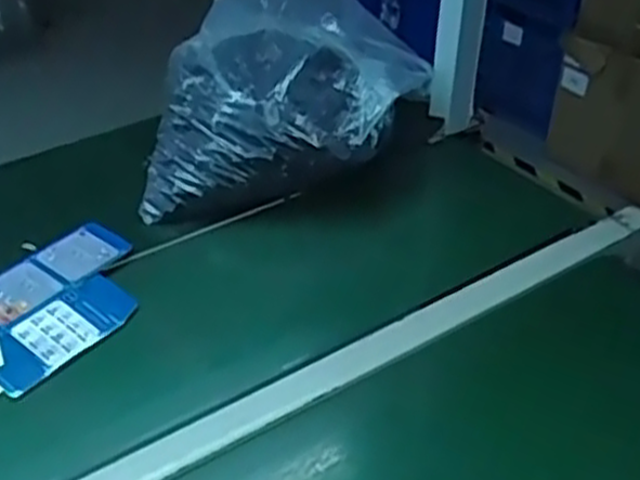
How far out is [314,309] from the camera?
103.3 centimetres

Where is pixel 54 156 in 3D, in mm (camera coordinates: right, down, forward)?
(-335, -105, 1042)

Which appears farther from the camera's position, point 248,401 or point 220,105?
point 220,105

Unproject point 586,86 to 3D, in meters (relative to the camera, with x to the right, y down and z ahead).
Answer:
(0.705, -0.409, 2.264)

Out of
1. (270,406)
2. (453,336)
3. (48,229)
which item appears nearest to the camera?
(270,406)

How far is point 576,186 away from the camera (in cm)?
244.6

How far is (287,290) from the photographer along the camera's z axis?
1.030m

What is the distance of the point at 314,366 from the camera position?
829 mm

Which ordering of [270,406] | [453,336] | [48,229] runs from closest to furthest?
[270,406] → [453,336] → [48,229]

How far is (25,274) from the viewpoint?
89.7cm

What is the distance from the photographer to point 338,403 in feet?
2.656

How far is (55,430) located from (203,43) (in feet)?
1.651

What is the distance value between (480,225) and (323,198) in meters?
0.211

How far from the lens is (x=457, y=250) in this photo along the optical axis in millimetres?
1121

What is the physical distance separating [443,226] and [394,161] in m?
0.108

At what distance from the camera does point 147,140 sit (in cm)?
109.4

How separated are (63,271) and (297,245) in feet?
0.963

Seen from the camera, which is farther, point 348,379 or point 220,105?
point 220,105

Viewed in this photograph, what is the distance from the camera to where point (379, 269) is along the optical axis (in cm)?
108.4

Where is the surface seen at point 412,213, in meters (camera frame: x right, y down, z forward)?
(0.121, -0.035, 1.122)

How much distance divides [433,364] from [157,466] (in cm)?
32.1

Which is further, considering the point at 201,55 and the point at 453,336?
the point at 201,55

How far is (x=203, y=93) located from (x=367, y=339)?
35.8cm
